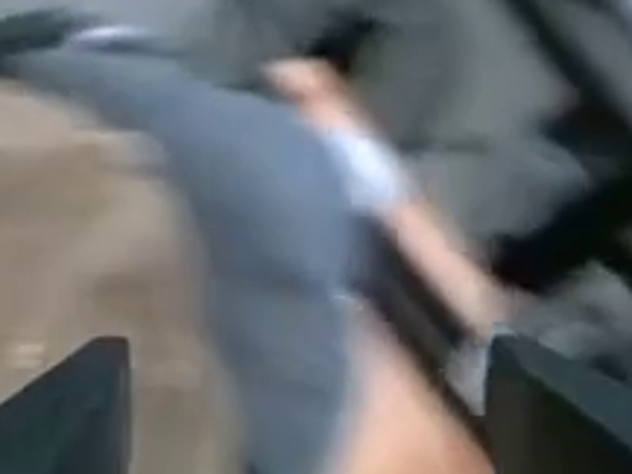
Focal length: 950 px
### From the camera, how far is the point at (x=507, y=463), in mm? Return JSON.
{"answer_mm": 103}

### How far is it from the point at (x=507, y=463) over to the point at (x=528, y=276), in mm? Return JSON.
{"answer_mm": 1076}

### Is the point at (x=352, y=203) nearer to the point the photo was taken from than the point at (x=472, y=358)? Return JSON.
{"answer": true}

### Given 160 mm, is the point at (x=247, y=144) nearer the camera than that? Return JSON.
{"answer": false}

### Depth of the point at (x=203, y=302) from the viewer, in mm? Return JSON.
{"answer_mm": 309}

### What's the camera depth reading for the point at (x=323, y=352), in mm? Return JSON.
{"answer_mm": 328}

